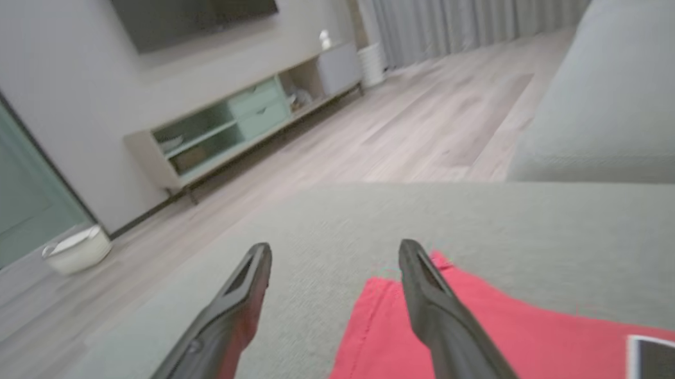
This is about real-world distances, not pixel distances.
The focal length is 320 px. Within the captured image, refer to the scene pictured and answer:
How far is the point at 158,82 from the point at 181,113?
280 mm

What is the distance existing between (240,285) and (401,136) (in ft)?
5.877

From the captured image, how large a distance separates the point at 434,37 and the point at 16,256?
4193 mm

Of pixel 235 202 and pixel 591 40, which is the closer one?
pixel 591 40

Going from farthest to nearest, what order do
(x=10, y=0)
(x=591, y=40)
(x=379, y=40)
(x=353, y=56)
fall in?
1. (x=379, y=40)
2. (x=353, y=56)
3. (x=10, y=0)
4. (x=591, y=40)

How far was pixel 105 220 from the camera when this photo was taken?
190.8 centimetres

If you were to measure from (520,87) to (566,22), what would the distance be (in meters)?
1.742

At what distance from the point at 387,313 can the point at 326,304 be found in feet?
0.248

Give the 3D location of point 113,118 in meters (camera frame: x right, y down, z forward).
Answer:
(-1.371, -0.436, 1.953)

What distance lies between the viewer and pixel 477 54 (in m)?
3.068

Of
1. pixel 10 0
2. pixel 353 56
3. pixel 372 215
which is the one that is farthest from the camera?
pixel 353 56

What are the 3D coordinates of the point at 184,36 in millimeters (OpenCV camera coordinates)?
(-1009, -1002, 2175)

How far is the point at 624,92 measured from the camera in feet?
1.640

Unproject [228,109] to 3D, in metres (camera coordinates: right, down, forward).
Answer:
(-0.718, -0.521, 2.138)

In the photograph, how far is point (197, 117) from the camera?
2256 mm

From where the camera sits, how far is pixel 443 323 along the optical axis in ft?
0.237

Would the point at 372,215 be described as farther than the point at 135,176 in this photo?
No

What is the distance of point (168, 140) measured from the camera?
2046 mm

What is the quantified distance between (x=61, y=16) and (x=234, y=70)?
3.511 feet

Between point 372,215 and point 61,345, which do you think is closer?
point 372,215

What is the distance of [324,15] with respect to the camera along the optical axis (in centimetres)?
325.6

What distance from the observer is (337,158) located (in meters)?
1.870

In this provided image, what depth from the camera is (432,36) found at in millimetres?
3682
